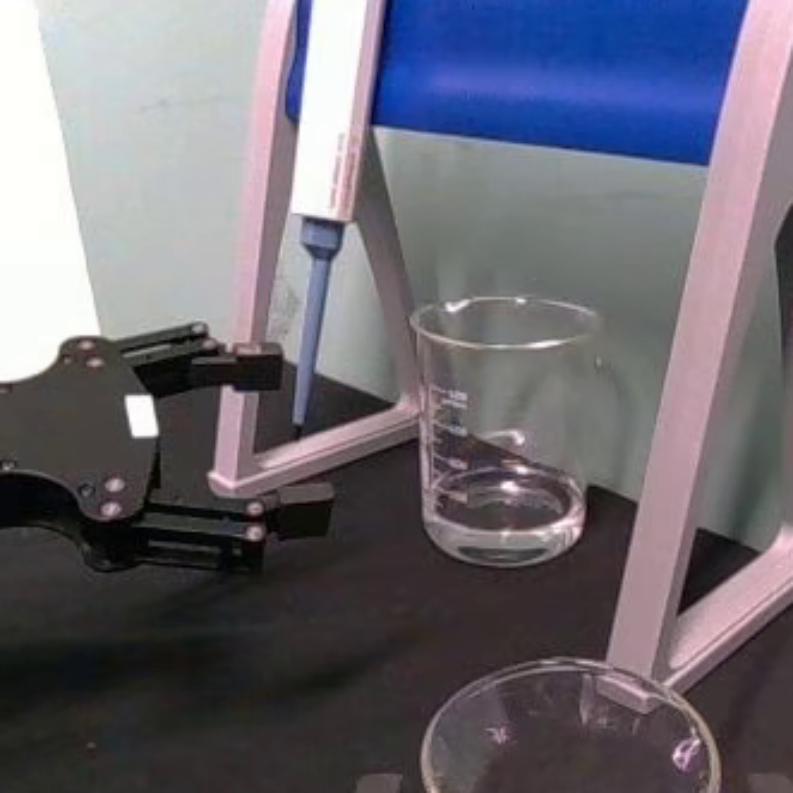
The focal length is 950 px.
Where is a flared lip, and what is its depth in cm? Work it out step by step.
Pixel: (588, 317)
Edge pixels: (410, 323), (600, 323)
Apparent size = 600 − 410 = 190 px
Physical size ≈ 9.4 cm
Depth = focal length × physical size / apparent size = 950 × 9.4 / 190 = 47.0 cm
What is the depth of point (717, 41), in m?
0.322
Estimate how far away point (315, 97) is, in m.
0.424
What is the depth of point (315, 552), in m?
0.484
